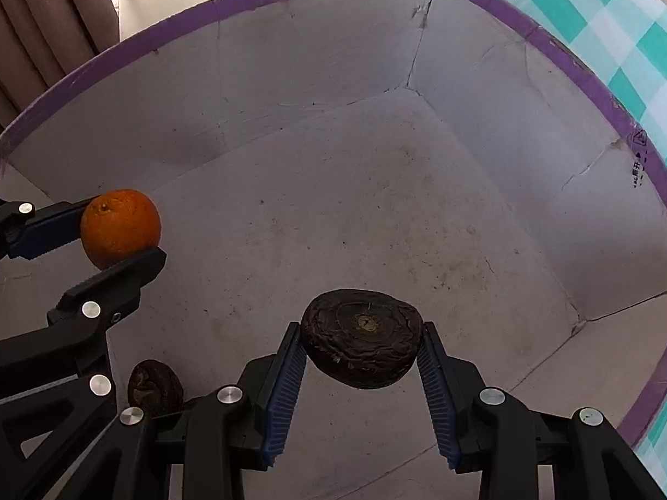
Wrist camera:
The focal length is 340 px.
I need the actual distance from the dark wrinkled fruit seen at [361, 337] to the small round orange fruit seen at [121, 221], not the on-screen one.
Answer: About 10.3 centimetres.
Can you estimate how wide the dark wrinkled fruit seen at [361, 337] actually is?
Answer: About 3.9 centimetres.
